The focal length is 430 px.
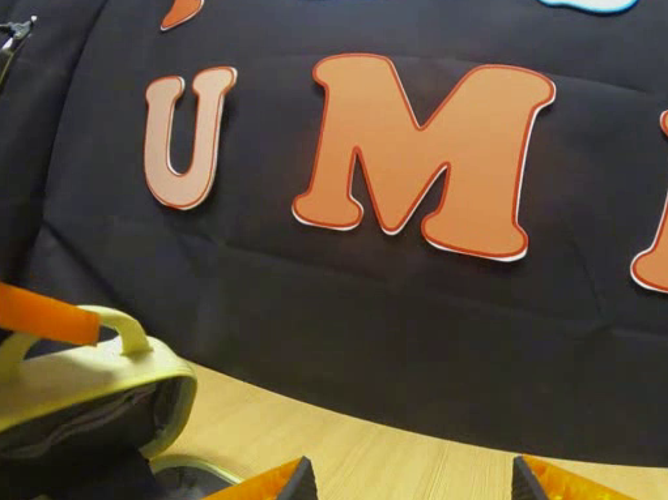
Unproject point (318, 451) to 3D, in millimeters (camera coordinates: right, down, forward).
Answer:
(-37, 351, 586)

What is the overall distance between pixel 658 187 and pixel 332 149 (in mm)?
482

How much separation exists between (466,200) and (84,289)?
944mm

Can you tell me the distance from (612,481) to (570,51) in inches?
29.86

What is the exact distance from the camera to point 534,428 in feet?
1.799

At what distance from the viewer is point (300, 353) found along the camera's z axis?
71.3 centimetres

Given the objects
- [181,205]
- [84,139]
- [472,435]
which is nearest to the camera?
[472,435]

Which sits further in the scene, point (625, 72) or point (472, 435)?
point (472, 435)

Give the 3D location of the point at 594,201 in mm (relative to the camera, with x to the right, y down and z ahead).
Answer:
(341, -80, 479)

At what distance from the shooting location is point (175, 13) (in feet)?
2.559

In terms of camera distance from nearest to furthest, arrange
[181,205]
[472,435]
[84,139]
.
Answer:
1. [472,435]
2. [181,205]
3. [84,139]

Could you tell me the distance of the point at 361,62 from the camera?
0.603m

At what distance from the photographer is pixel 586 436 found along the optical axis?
1.673ft

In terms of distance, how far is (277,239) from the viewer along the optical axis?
698mm

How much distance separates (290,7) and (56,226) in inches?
35.01

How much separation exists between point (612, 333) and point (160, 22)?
3.799 ft

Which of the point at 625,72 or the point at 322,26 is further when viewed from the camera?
the point at 322,26

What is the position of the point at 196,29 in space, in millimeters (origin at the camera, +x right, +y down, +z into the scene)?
(-316, -530, 749)

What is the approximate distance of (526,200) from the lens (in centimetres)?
52.0

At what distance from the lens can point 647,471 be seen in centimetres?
46.3

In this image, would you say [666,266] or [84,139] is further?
[84,139]

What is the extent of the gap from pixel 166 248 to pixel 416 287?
52.1 cm

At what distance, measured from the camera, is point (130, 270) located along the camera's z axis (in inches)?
35.01
